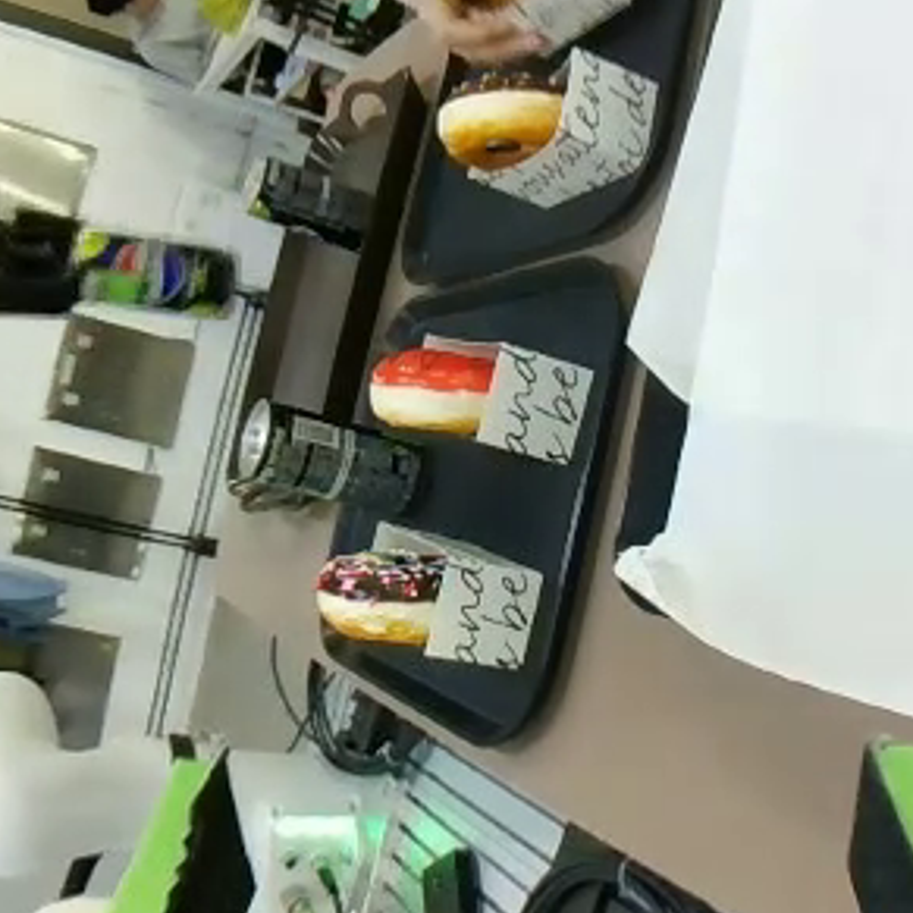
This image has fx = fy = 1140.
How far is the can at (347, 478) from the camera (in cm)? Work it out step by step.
Actual size ≈ 12.1 cm
Opposite edges: (236, 445), (410, 497)
Size in the image = √((410 - 236)² + (497 - 445)²) = 182 px
Depth = focal length · actual size / size in the image = 1140 · 12.1 / 182 = 75.8 cm
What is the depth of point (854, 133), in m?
0.423
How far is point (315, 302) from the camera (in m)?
1.053
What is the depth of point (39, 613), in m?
3.669
